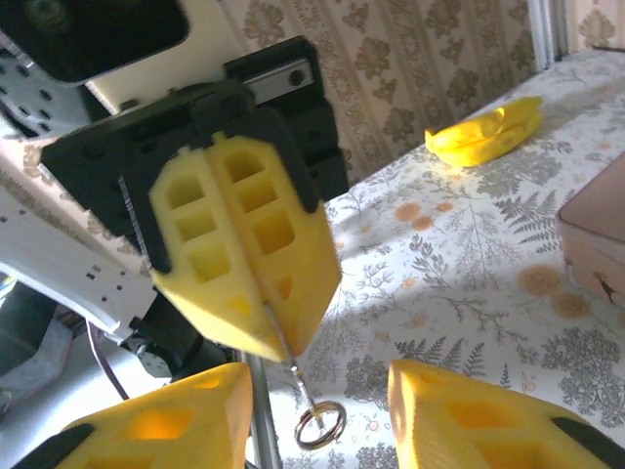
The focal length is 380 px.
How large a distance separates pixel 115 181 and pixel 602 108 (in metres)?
0.639

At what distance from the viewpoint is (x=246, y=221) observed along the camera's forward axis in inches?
4.18

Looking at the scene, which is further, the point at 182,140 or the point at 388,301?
the point at 388,301

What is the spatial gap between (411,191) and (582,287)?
286mm

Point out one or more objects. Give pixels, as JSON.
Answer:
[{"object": "small ring", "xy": [322, 423]}, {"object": "key", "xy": [299, 383]}]

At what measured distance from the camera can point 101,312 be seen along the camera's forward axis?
37.8cm

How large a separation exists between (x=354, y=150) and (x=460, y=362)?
0.477m

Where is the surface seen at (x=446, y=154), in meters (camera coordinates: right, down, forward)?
(0.200, -0.121, 0.579)

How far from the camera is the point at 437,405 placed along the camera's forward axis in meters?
0.068

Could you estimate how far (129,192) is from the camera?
11.1cm

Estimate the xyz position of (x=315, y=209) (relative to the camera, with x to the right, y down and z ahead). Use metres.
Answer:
(0.000, -0.007, 0.107)

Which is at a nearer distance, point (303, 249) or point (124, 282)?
point (303, 249)

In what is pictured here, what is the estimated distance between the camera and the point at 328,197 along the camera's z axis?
176 millimetres

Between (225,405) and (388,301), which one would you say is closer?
(225,405)

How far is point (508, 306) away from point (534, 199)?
162 millimetres

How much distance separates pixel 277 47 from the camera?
0.141m

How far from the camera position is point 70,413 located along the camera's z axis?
59.3 centimetres

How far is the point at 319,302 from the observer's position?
0.357ft
